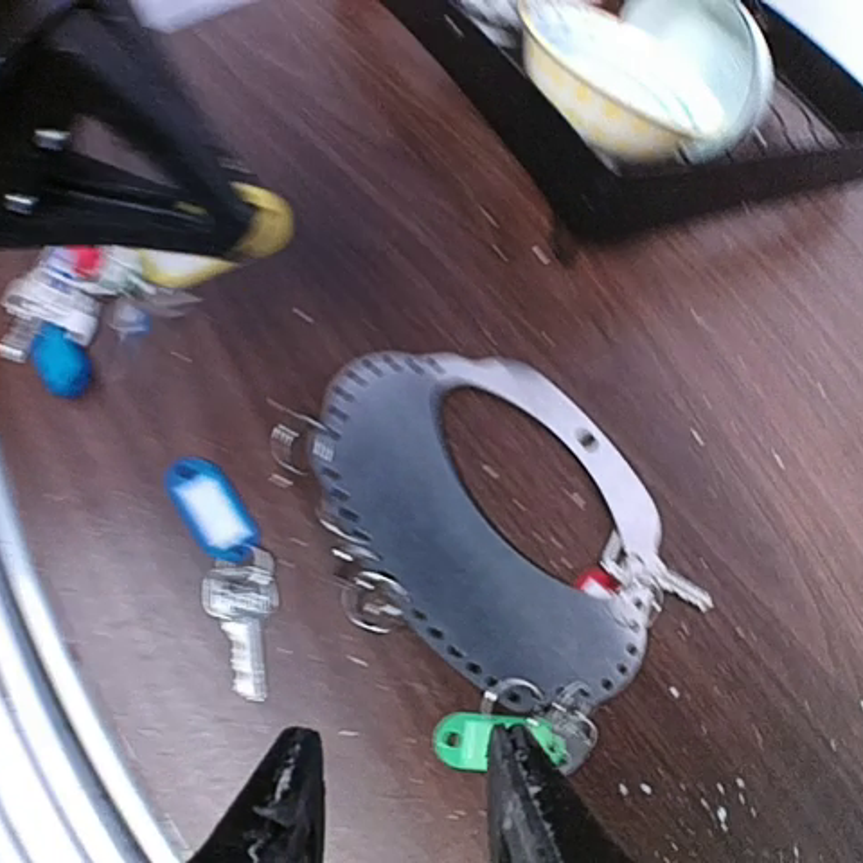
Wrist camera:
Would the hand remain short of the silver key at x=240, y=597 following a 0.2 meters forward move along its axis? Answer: Nope.
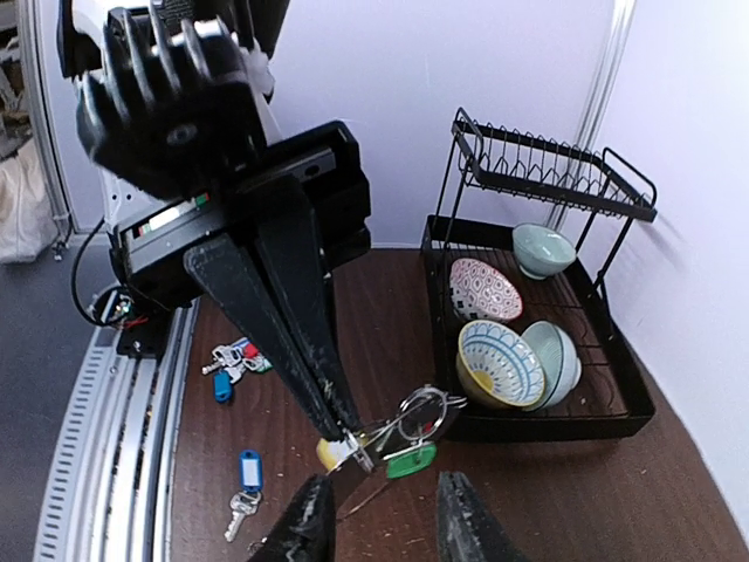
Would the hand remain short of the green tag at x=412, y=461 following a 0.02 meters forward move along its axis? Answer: Yep.
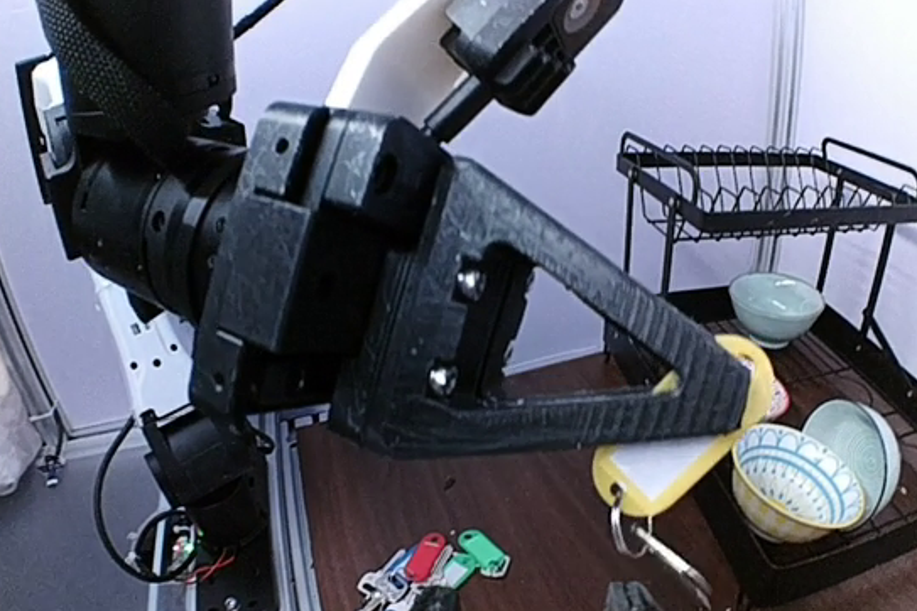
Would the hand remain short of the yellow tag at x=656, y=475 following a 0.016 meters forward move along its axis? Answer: Yep.
